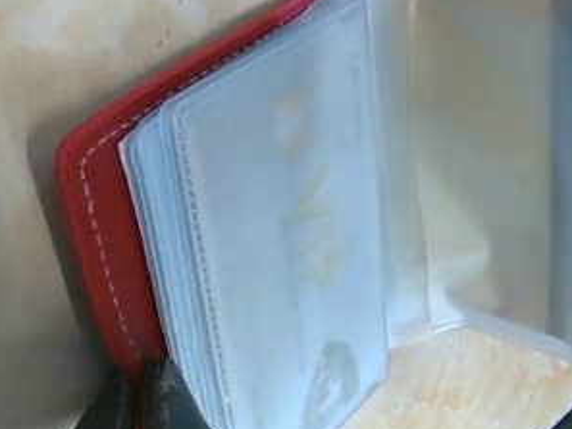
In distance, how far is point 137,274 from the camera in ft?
0.443

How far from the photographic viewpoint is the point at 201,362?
14.8 cm

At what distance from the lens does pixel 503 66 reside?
17.5 cm

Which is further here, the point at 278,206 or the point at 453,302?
the point at 453,302

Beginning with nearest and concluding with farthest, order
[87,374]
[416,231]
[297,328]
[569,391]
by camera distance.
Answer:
[87,374], [297,328], [416,231], [569,391]

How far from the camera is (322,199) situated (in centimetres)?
17.0

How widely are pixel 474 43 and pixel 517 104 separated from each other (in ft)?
0.049

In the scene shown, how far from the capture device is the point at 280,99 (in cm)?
15.4

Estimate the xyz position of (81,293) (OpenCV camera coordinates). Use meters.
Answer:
(-0.034, 0.013, 0.137)

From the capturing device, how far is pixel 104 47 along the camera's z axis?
0.131 m

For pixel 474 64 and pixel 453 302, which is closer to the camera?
pixel 474 64

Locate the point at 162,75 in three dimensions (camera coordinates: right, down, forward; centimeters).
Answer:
(-2.1, -2.3, 14.1)

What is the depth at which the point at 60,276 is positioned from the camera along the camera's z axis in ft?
0.433

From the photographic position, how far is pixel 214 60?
0.149m

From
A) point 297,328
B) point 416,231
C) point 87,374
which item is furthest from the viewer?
point 416,231

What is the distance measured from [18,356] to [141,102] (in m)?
0.046

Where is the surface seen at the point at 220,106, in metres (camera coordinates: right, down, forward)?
(-0.011, -0.018, 0.142)

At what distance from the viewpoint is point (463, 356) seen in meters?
0.286

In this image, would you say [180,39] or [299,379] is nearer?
[180,39]

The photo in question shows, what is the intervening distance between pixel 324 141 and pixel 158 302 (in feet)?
0.163

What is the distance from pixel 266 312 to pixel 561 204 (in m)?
0.066

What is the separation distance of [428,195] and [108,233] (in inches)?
3.53

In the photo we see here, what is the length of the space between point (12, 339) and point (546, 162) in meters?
0.113
